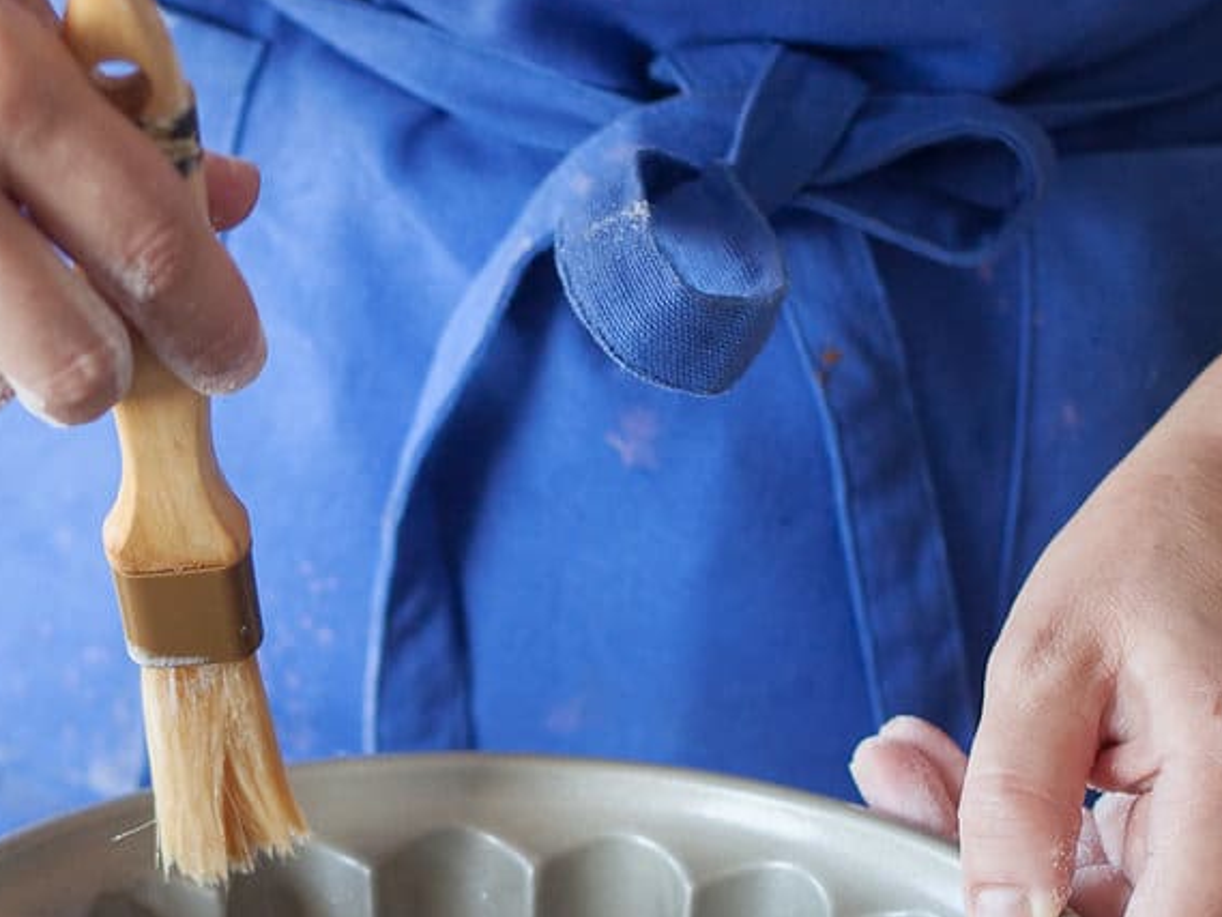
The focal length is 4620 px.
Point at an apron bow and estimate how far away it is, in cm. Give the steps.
Pixel: (750, 166)
Endpoints: (559, 265), (1027, 119)
Apparent size = sqrt((1027 - 559)**2 + (265 - 119)**2) = 490 px
Real size ~ 11.3 cm
Distance = focal length * real size / apparent size = 4620 * 11.3 / 490 = 106.5 cm
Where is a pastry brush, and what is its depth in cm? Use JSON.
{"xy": [183, 505], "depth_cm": 89.9}
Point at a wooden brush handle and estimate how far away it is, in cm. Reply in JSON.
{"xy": [157, 400], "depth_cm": 89.0}
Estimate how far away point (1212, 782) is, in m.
0.929
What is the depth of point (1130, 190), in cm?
112.2
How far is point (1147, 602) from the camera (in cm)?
95.7
